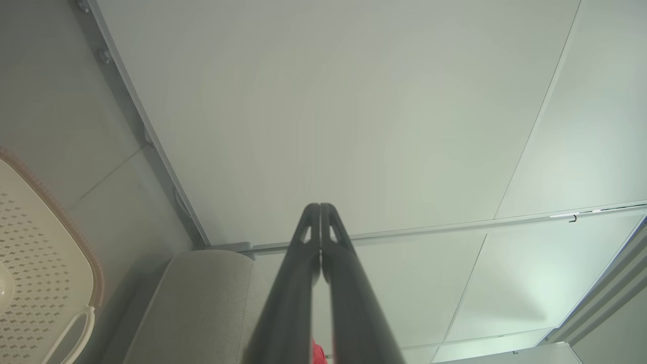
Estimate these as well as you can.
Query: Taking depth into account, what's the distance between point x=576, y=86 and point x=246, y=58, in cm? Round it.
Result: 91 centimetres
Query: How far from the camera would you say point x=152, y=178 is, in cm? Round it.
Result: 78 centimetres
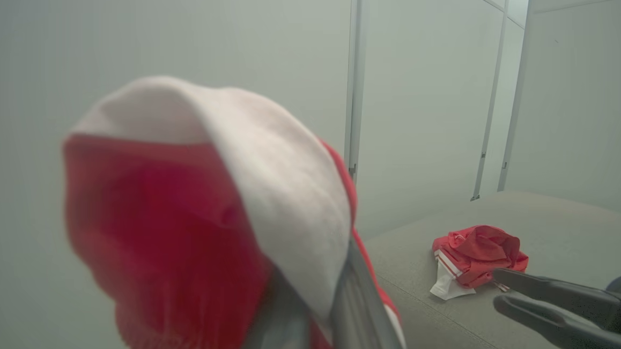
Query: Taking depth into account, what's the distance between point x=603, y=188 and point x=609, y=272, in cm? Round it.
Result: 82 centimetres
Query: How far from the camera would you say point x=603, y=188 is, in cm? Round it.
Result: 100 centimetres
